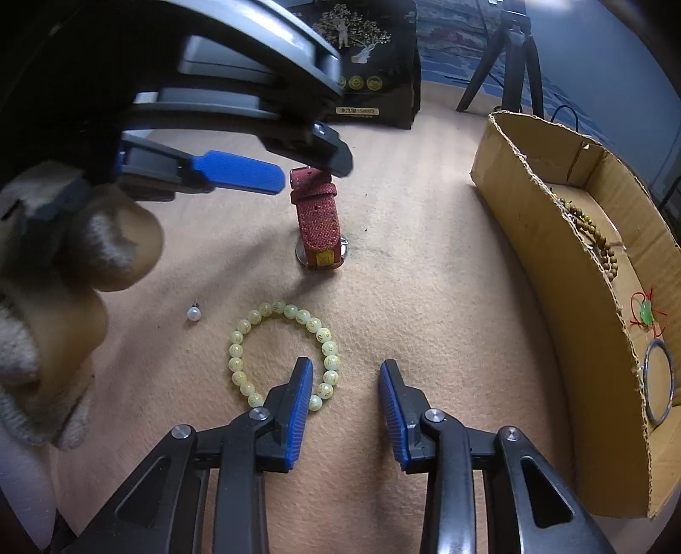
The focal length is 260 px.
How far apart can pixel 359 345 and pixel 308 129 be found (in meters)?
0.099

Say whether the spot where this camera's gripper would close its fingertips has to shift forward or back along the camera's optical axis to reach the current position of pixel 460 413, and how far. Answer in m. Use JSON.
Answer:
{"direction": "back", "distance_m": 0.022}

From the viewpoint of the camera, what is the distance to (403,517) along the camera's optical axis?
0.087 meters

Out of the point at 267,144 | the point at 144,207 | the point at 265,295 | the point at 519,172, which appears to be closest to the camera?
the point at 267,144

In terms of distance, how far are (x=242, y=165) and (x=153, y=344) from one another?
0.127 meters

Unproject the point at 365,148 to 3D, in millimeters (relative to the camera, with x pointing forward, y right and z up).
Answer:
(210, 21, 134)

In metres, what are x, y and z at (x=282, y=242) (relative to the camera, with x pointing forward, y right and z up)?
(0.165, -0.039, 0.035)

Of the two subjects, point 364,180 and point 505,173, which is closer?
point 505,173

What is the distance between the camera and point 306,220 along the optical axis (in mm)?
113

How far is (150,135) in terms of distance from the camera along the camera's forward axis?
0.341 meters

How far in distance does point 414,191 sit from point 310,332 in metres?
0.125

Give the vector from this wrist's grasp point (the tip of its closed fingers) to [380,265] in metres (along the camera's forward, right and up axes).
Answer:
(0.020, 0.020, 0.054)

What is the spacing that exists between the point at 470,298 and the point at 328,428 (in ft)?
0.331

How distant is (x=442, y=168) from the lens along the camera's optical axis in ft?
0.622

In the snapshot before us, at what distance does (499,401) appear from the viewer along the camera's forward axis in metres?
0.106

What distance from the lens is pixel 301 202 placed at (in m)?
0.112

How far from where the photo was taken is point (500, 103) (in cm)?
27.5

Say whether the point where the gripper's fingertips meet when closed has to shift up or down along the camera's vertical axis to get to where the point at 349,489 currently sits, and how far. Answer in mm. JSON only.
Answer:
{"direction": "down", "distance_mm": 52}

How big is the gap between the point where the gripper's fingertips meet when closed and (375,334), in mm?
23

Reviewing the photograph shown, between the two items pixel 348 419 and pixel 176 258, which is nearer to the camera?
pixel 348 419

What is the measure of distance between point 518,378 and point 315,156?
0.144 m

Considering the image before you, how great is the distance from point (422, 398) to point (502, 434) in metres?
0.036

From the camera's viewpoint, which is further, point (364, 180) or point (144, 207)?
point (144, 207)

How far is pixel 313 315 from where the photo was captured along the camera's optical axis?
13.9cm

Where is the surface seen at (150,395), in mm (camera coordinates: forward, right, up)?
(124, -122, -63)

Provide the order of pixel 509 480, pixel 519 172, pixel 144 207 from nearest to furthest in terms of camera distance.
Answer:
pixel 509 480 < pixel 519 172 < pixel 144 207

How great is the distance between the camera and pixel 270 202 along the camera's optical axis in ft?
0.609
